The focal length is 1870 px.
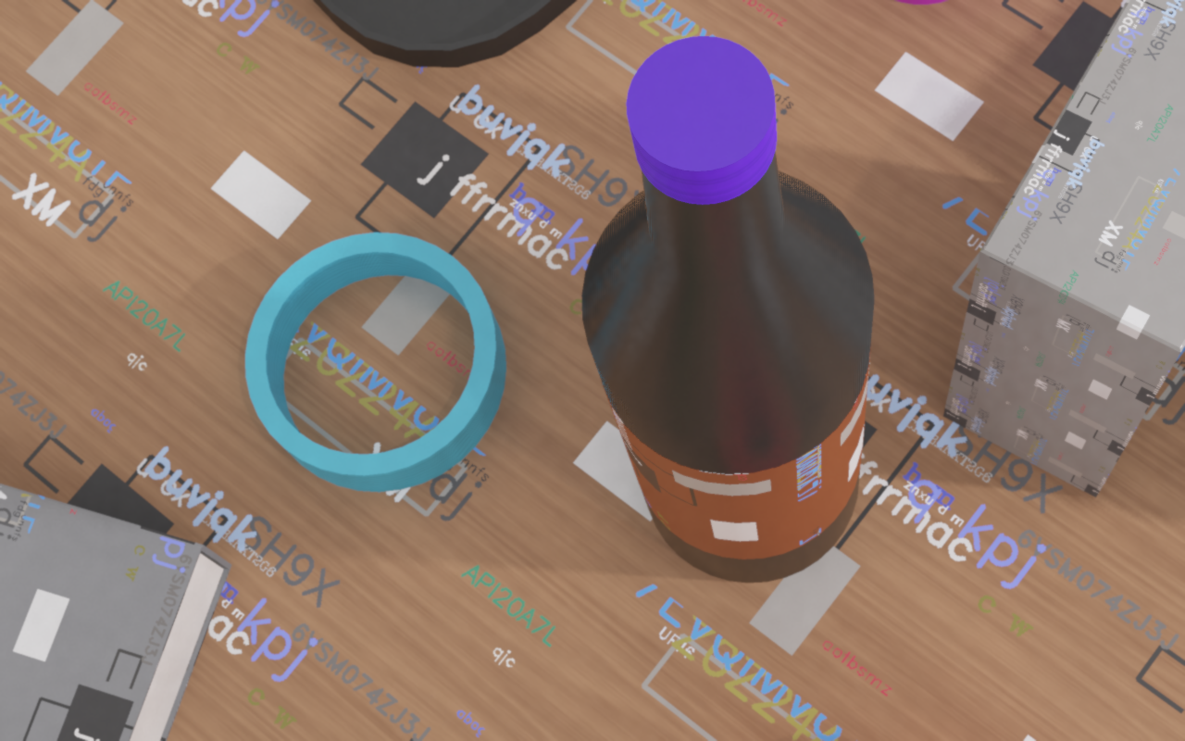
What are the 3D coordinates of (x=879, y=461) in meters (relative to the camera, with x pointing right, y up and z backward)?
(0.101, -0.032, -0.659)

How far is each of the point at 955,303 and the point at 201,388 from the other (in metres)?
0.28

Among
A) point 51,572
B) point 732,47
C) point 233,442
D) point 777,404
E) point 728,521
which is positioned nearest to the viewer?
point 732,47

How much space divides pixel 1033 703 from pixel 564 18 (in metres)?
0.31

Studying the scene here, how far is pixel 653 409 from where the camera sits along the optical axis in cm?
47.5

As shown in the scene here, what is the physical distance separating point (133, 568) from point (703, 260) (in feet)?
0.99

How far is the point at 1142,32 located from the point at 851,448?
144 mm

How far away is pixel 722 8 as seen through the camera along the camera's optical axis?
0.72 meters

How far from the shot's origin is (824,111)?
0.70 metres

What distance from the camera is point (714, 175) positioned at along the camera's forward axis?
375 mm

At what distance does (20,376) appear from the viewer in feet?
2.32

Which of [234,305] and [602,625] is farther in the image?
[234,305]

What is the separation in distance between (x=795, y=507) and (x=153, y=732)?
24.6 centimetres

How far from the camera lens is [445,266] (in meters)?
0.67

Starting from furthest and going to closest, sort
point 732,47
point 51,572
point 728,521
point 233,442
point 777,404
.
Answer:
point 233,442 > point 51,572 > point 728,521 > point 777,404 > point 732,47

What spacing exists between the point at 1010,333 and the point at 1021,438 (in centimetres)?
9.1

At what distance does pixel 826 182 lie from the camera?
0.69m

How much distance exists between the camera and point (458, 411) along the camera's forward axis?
0.66 metres

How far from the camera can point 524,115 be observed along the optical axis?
2.347ft

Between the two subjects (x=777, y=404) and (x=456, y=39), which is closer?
(x=777, y=404)

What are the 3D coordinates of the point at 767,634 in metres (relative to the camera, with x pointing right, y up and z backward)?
(0.060, -0.091, -0.644)

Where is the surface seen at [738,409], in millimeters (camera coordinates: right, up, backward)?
(36, -10, -466)

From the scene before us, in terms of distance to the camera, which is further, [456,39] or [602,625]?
[456,39]
